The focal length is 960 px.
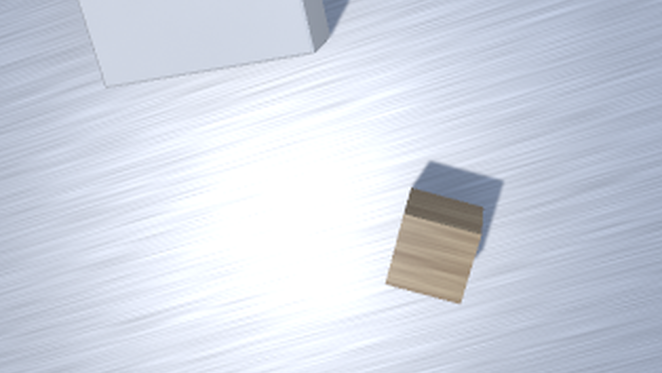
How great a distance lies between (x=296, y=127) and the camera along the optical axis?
332mm

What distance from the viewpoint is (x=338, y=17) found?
0.317 m

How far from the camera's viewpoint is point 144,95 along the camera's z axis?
33.7 centimetres

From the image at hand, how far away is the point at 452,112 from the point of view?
0.321 metres

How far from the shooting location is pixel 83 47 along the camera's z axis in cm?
33.6

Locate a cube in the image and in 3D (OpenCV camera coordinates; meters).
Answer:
(435, 245), at (0.034, 0.019, 0.309)

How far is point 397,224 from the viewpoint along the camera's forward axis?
1.105 feet

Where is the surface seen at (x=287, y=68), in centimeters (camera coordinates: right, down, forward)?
(-1.4, -3.9, 32.6)

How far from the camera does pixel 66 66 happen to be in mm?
339

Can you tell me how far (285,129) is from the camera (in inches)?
13.10
